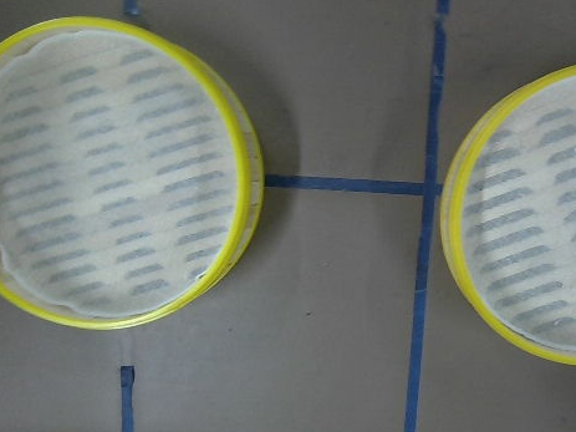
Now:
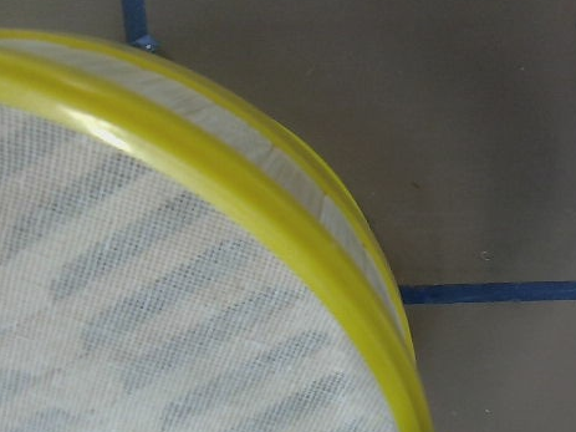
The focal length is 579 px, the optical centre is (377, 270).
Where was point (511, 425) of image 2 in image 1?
[341, 275]
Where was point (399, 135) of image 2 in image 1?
[278, 78]
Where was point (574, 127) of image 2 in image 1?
[382, 83]
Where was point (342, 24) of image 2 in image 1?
[248, 10]
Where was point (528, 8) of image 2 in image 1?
[356, 10]
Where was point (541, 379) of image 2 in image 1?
[361, 245]
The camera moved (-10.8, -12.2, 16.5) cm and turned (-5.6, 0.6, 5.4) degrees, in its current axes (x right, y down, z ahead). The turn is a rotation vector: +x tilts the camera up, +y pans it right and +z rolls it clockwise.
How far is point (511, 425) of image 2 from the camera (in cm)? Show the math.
In image 1: (341, 275)
Lens distortion: small
Corrected for the turn = (341, 275) rotated by (5.6, -0.6, -5.4) degrees = (333, 222)
Disparity in y = 222 - 425 = -203 px
Pixels from centre = 222 - 270 = -48 px
Depth = (focal length * move down - pixels from centre * move ahead) / disparity = (579 * (-12.2) - (-48) * 16.5) / (-203) = (-7063.8 - (-792)) / (-203) = -6271.8 / (-203) = 30.9 cm
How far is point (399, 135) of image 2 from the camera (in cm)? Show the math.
In image 1: (278, 78)
Lens distortion: small
Corrected for the turn = (278, 78) rotated by (5.6, -0.6, -5.4) degrees = (247, 24)
Disparity in x = 247 - 399 = -152 px
Pixels from centre = 247 - 377 = -130 px
Depth = (focal length * move right - pixels from centre * move ahead) / disparity = (579 * (-10.8) - (-130) * 16.5) / (-152) = (-6253.2 - (-2145)) / (-152) = -4108.2 / (-152) = 27.0 cm
